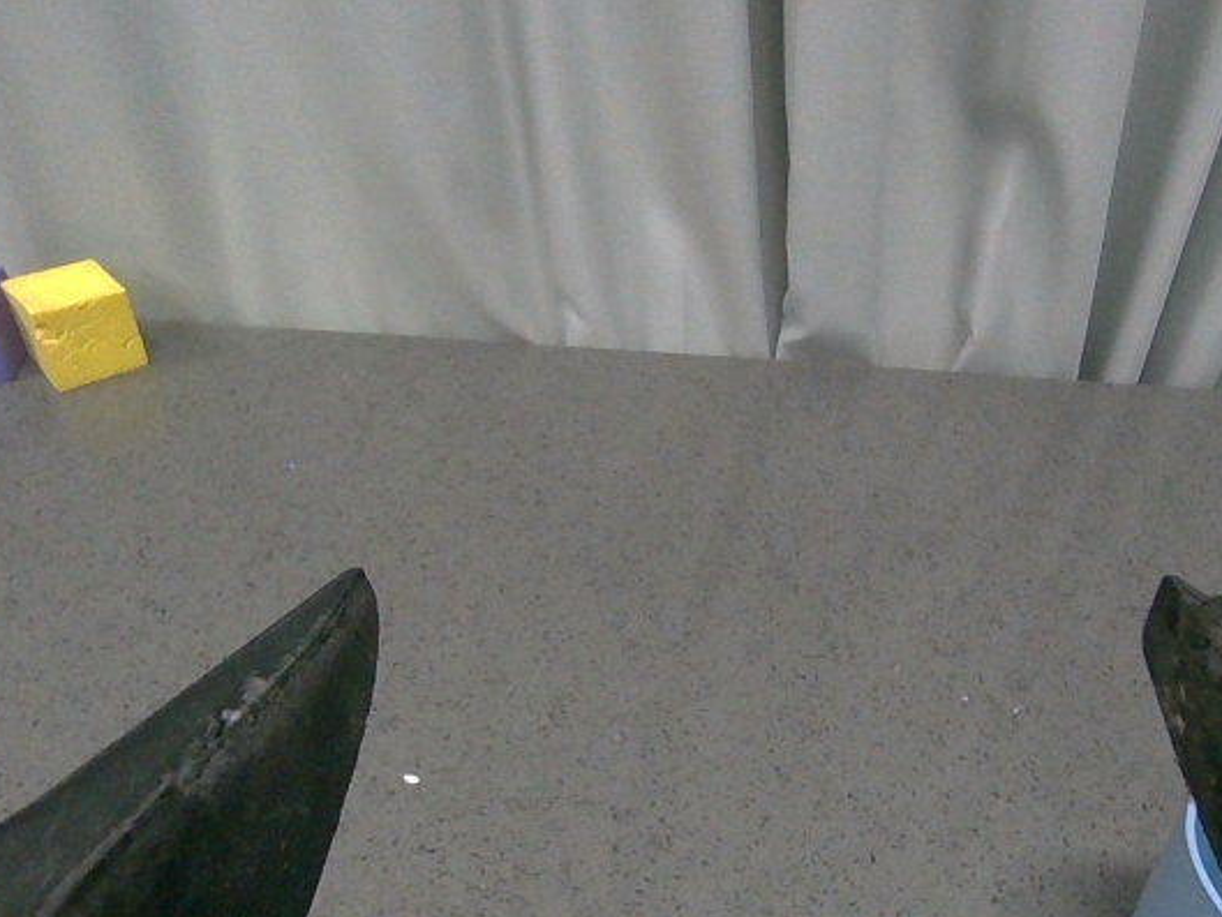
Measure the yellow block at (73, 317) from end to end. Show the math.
Physical size ≈ 7.6 cm
Edges: (58, 269), (94, 379)
Size in the image = √((94 - 58)² + (379 - 269)²) = 116 px
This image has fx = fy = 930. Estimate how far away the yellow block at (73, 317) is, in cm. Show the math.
Depth = focal length · physical size / size in the image = 930 · 7.6 / 116 = 60.9 cm
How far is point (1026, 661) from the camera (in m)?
0.456
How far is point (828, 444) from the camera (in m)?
0.609
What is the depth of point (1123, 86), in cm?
56.1
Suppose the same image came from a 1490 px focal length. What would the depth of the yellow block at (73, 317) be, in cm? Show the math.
Depth = focal length · physical size / size in the image = 1490 · 7.6 / 116 = 97.6 cm
